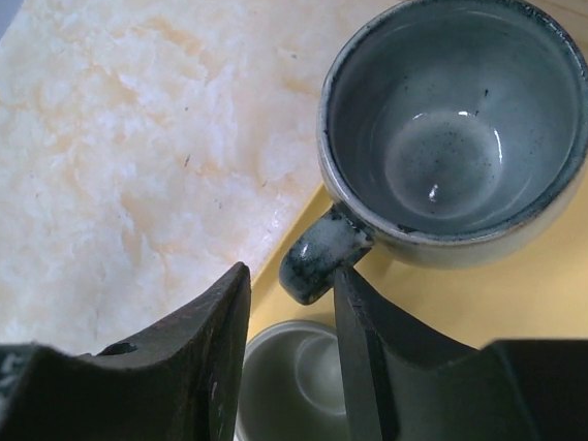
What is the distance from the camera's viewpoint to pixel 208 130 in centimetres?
25.2

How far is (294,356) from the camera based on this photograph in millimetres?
205

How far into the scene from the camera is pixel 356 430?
0.100m

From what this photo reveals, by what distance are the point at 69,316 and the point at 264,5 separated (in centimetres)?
24.1

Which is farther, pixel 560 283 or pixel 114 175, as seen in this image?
pixel 114 175

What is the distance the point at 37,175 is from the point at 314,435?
0.263 meters

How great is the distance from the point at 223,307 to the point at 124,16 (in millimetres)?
265

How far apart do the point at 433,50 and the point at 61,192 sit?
0.265 metres

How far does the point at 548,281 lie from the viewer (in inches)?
7.17

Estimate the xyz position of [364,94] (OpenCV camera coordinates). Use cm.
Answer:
(2.6, -4.6, 14.7)

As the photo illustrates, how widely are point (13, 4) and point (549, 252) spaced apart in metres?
0.419

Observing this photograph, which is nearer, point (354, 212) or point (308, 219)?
point (354, 212)

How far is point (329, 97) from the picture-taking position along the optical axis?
133 mm

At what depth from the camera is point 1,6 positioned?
0.332 m

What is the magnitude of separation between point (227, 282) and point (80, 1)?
288 mm

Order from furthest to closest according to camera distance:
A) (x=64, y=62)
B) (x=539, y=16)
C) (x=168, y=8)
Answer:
(x=64, y=62) → (x=168, y=8) → (x=539, y=16)

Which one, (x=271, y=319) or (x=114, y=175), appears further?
(x=114, y=175)

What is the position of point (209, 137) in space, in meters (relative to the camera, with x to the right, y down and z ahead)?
(-0.052, -0.051, 0.251)

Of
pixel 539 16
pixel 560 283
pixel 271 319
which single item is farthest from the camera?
pixel 271 319

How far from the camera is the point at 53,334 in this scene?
282mm

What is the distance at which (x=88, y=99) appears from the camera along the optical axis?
0.287 metres

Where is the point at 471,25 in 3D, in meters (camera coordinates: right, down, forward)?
(0.056, -0.062, 0.125)

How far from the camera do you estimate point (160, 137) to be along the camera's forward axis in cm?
26.3
